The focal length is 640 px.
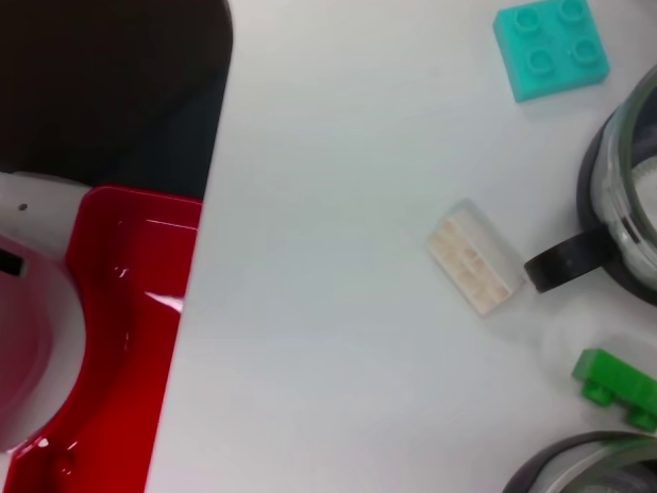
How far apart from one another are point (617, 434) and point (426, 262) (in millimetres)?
78

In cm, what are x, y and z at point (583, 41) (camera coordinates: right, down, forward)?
(8.7, -7.0, 22.0)

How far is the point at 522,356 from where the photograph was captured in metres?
0.210

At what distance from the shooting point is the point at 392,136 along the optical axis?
229 mm

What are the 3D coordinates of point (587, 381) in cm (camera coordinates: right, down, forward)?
(8.0, 4.2, 20.0)

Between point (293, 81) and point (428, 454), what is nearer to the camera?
point (428, 454)

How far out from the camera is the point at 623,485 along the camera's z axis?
19.1 cm

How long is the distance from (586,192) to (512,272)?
3.3 cm

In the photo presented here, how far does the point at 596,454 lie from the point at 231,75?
173 mm

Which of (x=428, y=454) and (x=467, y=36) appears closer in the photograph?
(x=428, y=454)

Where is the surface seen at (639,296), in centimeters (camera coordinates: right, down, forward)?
(9.4, 1.5, 19.5)

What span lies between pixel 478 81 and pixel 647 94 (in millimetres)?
66

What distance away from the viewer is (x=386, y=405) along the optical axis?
0.209 metres

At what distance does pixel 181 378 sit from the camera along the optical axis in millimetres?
214

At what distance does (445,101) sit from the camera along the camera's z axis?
23.1 cm

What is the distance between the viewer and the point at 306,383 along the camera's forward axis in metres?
0.212

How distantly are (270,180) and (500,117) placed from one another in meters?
0.084

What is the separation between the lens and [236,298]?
0.718 feet

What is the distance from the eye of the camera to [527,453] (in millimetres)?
203

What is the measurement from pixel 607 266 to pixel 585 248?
0.074 ft
